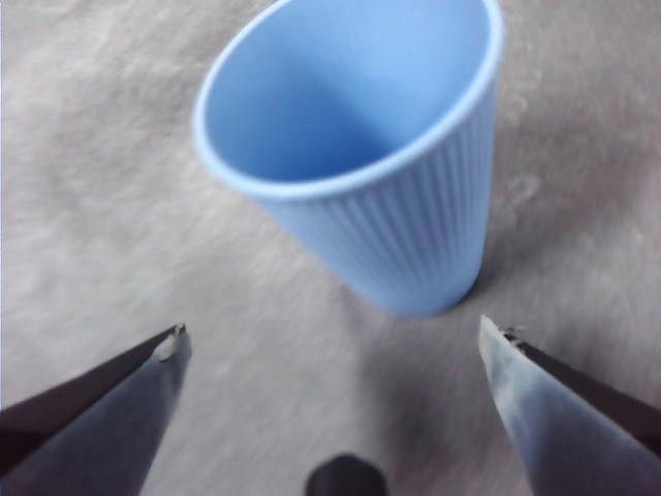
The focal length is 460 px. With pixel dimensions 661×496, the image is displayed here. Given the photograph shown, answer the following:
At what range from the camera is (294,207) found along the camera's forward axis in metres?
0.104

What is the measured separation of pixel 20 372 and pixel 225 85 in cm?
21.3

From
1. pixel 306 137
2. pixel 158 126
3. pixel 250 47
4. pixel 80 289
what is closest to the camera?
pixel 250 47

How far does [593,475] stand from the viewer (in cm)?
8.8

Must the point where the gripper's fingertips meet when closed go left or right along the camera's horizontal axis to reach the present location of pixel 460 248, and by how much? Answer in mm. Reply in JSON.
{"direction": "right", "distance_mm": 36}

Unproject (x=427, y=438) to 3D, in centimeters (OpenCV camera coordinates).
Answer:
(3.2, 6.9, 16.8)

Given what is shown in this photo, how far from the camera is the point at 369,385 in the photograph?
0.184m

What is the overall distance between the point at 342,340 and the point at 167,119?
0.212 meters

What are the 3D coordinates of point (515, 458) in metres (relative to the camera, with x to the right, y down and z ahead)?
(0.059, 0.071, 0.156)

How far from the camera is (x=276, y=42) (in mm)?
144

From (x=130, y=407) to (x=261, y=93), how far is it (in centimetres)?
9.6

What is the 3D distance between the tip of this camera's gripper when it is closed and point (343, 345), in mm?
65

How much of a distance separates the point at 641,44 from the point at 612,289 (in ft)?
0.425

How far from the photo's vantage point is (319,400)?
188mm

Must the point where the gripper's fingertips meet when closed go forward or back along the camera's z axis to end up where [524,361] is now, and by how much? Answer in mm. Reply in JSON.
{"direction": "back", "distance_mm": 24}

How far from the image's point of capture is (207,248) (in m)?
0.250

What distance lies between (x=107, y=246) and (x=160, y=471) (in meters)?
0.139

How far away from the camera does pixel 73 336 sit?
0.250 m

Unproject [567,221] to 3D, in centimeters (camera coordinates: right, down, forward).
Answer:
(9.3, -1.0, 19.1)

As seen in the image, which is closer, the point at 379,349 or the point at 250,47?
the point at 250,47

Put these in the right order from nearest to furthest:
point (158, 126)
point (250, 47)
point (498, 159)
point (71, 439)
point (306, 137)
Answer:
point (71, 439), point (250, 47), point (306, 137), point (498, 159), point (158, 126)

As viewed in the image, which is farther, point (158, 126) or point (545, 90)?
point (158, 126)

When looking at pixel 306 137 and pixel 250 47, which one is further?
pixel 306 137

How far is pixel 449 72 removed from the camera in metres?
0.146

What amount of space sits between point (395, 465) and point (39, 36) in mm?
526

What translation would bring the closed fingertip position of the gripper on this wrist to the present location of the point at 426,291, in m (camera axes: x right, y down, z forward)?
(0.030, -0.010, 0.026)

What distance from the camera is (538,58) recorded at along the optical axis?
238 mm
